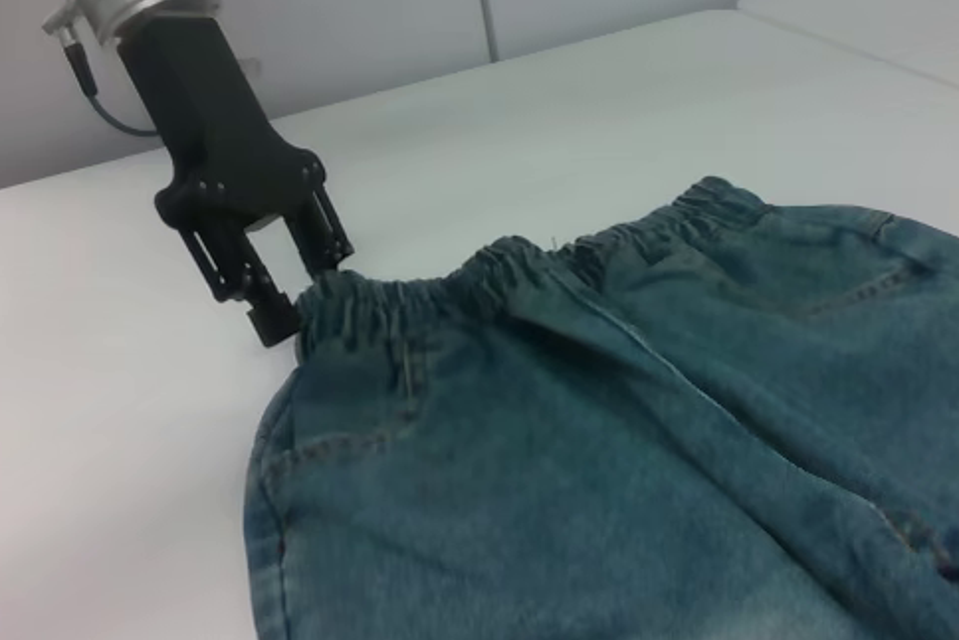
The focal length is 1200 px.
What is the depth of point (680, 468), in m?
0.44
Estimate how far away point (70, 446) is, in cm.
53.0
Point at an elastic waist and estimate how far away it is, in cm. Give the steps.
Location: (353, 310)
Endpoints: (304, 322), (765, 206)
Apparent span = √((765 − 304)² + (322 − 206)²) = 475 px
Real span ≈ 23.8 cm
Depth = focal length × real span / apparent span = 1200 × 23.8 / 475 = 60.1 cm
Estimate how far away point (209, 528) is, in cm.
45.9
